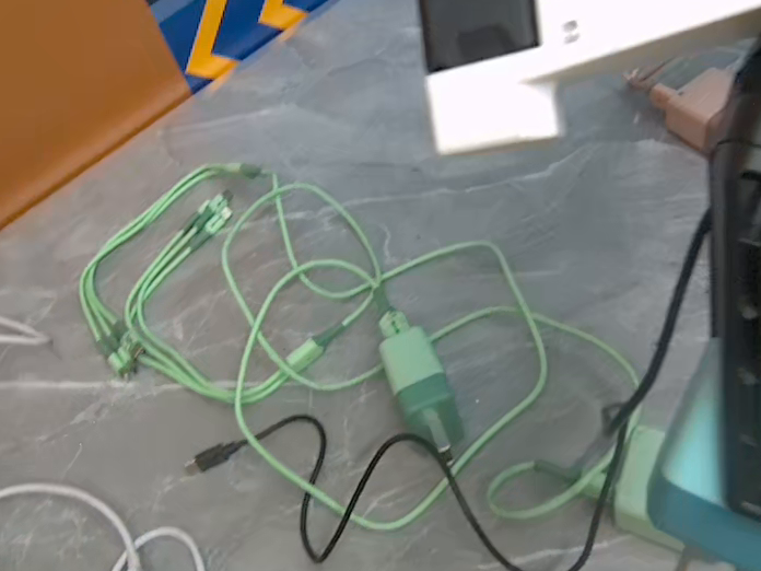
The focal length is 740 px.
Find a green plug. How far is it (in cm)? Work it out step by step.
Position in the image: (410, 360)
Opposite edges: (388, 312), (449, 454)
Size in pixels = sqrt((449 - 388)^2 + (454 - 312)^2) = 155 px
Actual size: about 7.9 cm
Depth = focal length * actual size / size in pixels = 740 * 7.9 / 155 = 37.7 cm
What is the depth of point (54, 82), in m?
0.60
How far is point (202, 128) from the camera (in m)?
0.61
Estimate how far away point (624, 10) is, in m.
0.17
